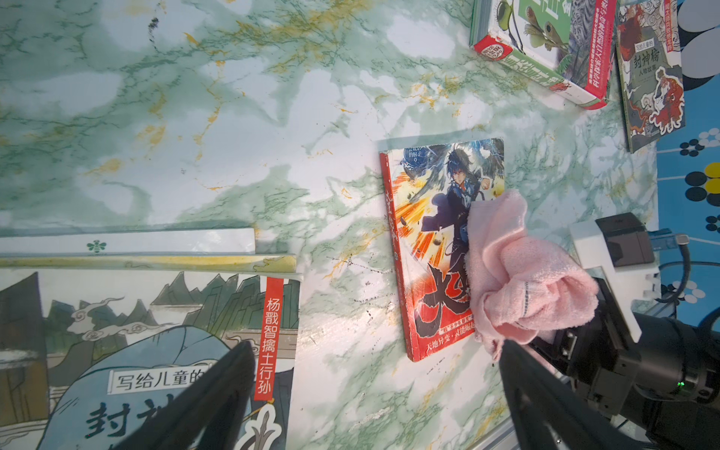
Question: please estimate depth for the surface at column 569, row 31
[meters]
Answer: Estimated at 0.32 m.

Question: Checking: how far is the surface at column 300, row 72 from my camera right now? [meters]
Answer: It's 0.22 m away.

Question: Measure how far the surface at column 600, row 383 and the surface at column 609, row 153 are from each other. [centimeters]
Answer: Straight line: 38 cm.

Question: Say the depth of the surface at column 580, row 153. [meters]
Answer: The surface at column 580, row 153 sits about 0.39 m away.

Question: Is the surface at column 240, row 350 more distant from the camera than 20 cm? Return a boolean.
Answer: false

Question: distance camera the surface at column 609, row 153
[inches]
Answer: The surface at column 609, row 153 sits about 17 in away.

